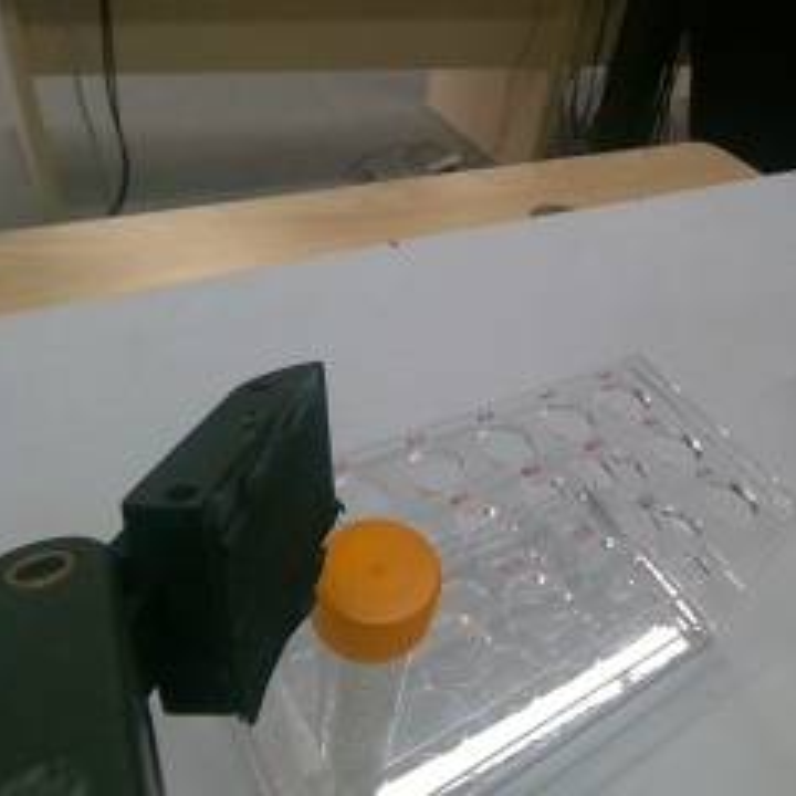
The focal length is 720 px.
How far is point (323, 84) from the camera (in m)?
2.340
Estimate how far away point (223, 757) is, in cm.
20.0
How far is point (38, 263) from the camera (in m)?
0.371
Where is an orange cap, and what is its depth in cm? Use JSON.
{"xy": [376, 588], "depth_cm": 11.2}
